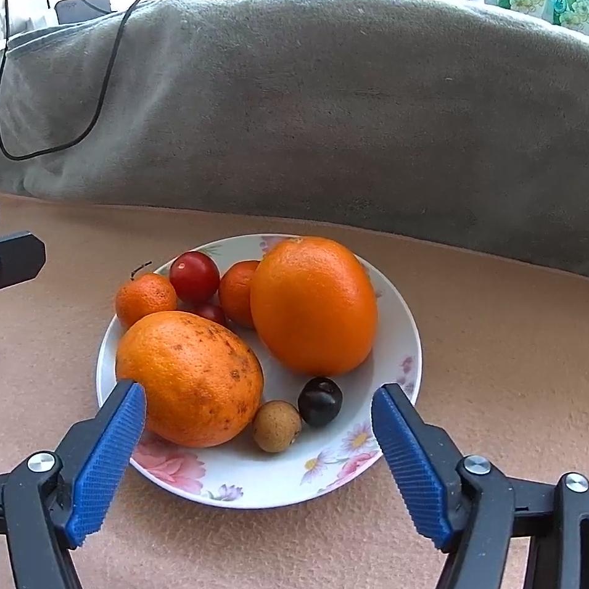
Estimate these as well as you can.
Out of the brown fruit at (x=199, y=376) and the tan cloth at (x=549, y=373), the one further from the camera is the tan cloth.
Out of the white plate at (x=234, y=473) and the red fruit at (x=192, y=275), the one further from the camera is the red fruit.
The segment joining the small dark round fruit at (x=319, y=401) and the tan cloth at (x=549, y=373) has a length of 15.5 cm.
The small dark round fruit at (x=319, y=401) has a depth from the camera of 18.0 cm.
